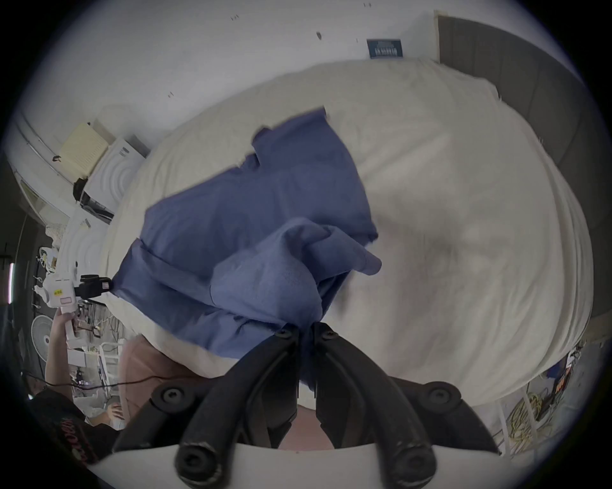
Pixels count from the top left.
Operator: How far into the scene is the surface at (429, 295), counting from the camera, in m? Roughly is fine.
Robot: around 0.17 metres
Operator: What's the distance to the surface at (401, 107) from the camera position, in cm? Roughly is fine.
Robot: around 28 centimetres
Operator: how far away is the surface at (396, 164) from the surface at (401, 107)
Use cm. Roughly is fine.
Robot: around 19 centimetres
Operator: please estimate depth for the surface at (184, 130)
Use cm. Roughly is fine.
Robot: around 71 centimetres
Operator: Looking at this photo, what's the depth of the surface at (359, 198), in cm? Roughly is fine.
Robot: around 24 centimetres
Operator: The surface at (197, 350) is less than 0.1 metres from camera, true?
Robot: nope
